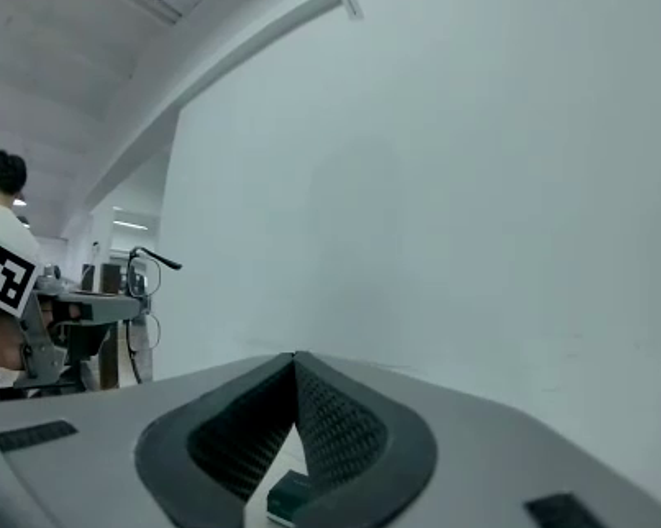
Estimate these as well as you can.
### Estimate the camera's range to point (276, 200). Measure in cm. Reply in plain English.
The camera is 65.6 cm from point (276, 200).

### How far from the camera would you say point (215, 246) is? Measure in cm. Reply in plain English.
About 77.5 cm from the camera.

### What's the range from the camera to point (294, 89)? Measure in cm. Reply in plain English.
65.3 cm.

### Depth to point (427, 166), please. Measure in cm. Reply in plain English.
Estimated at 47.2 cm.

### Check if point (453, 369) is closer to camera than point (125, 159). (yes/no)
yes

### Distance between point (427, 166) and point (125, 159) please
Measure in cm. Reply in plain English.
About 228.7 cm.

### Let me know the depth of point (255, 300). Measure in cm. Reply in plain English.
About 67.0 cm from the camera.

